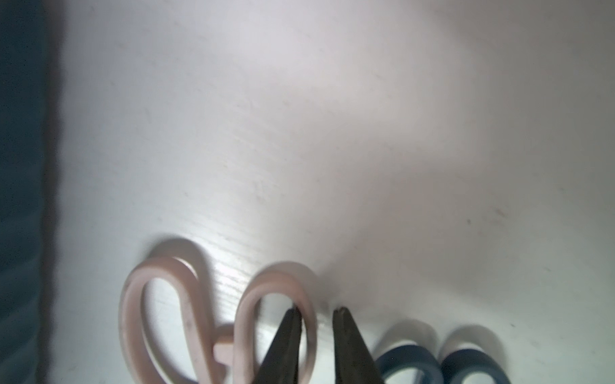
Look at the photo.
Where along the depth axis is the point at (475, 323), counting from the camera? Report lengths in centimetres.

9.6

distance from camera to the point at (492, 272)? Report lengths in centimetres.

9.1

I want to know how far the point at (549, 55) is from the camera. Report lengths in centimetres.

7.6

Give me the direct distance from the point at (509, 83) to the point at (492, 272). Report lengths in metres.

0.068

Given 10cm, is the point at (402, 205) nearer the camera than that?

Yep.

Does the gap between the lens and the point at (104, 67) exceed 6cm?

Yep.

